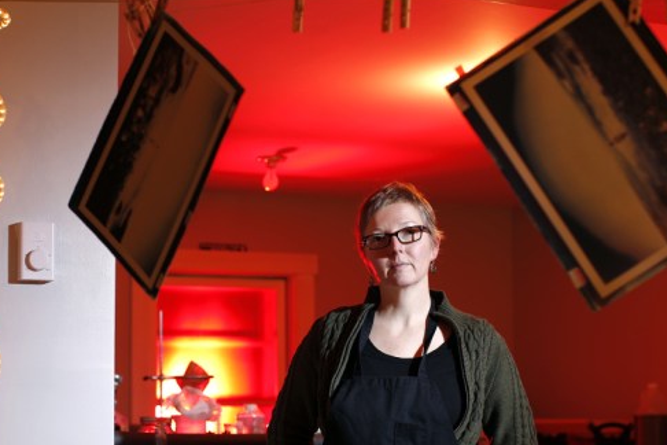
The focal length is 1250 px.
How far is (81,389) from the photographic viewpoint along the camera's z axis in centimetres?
291

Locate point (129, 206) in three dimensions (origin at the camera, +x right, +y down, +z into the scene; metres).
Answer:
(-0.35, -0.03, 2.16)

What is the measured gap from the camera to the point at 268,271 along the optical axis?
7.25 metres

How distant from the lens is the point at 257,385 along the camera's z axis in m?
7.49

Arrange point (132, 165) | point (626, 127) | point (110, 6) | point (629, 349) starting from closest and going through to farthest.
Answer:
point (626, 127), point (132, 165), point (110, 6), point (629, 349)

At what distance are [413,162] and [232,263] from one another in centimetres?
128

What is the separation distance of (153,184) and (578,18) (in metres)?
0.76

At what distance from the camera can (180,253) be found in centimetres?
694

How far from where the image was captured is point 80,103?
2998 mm

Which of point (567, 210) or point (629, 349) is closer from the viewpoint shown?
point (567, 210)

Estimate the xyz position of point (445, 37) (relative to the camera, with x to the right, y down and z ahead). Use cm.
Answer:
(38, -63, 429)

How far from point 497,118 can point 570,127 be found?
11 centimetres

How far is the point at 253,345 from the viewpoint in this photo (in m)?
7.48

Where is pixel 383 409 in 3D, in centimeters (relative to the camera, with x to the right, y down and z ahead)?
(9, 34, 225)

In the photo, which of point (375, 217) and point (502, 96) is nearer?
point (502, 96)

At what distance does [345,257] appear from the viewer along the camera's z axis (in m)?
7.50

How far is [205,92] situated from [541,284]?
5.96 metres

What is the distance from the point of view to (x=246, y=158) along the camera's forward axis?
638 centimetres

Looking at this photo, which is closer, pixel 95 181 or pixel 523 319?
pixel 95 181

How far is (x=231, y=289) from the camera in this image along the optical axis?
7381 millimetres

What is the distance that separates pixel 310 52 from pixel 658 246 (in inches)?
112

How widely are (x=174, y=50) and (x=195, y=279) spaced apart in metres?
5.08

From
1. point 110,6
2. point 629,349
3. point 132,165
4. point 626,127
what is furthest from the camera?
point 629,349
